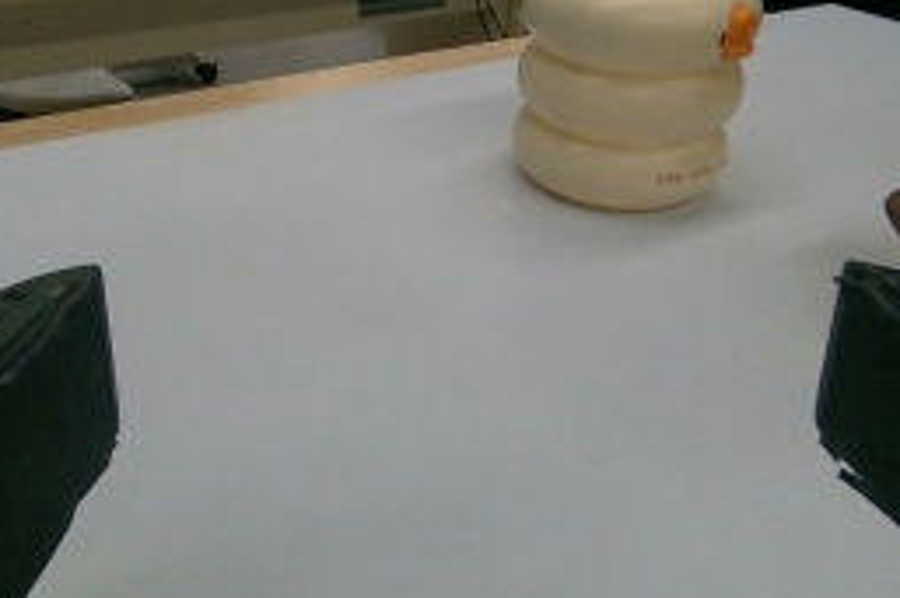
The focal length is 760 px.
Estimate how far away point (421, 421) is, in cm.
23.8
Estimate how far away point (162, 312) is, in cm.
28.7
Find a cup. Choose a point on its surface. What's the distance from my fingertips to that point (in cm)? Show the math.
Where the fingertips would meet: pixel (452, 291), depth ≈ 11.2 cm
Cup: pixel (635, 82), depth ≈ 31.6 cm
Forward = object depth - fingertip depth = 31.6 - 11.2 = 20.4 cm
Right of the fingertips ≈ 9.6 cm
Down from the fingertips ≈ -7.6 cm
Distance = sqrt(forward^2 + right^2 + down^2) = sqrt(20.4^2 + 9.6^2 + (-7.6)^2) = 23.8 cm
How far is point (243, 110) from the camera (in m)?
0.464
